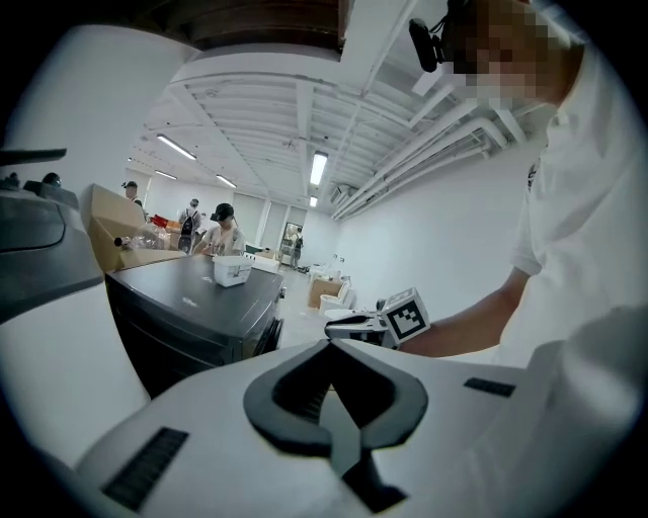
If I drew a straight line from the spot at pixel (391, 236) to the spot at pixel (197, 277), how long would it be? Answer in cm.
230.6 cm
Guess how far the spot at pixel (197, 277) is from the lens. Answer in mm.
461 mm
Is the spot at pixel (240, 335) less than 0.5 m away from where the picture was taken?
yes
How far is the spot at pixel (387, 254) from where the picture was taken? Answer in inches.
85.9 in
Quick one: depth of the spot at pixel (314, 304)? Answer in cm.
314.8 cm
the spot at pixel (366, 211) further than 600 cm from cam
no
